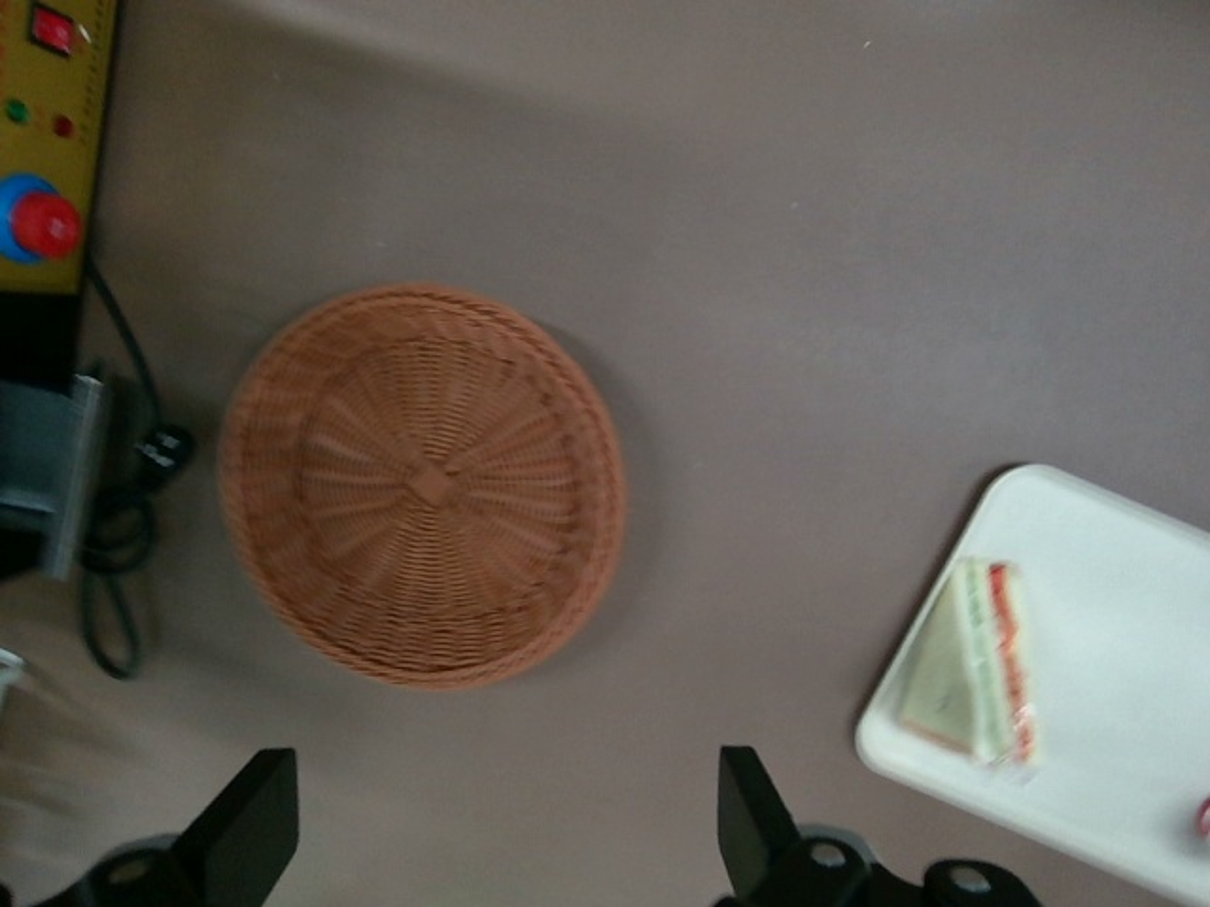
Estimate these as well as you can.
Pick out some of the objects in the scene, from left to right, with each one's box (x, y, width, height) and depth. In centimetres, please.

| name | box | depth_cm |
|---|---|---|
| small red object | [9, 191, 72, 68] | 48.3 |
| round brown wicker basket | [221, 285, 405, 403] | 55.4 |
| white rectangular tray | [856, 465, 354, 440] | 54.1 |

